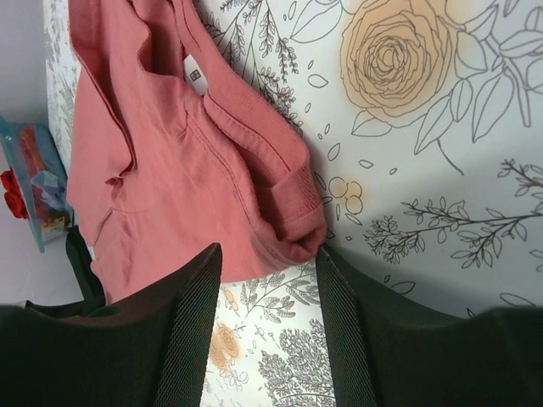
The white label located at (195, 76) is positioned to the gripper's left.
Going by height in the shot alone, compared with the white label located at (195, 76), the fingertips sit lower.
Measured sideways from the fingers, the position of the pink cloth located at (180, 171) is 6 centimeters to the left.
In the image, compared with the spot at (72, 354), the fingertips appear higher.
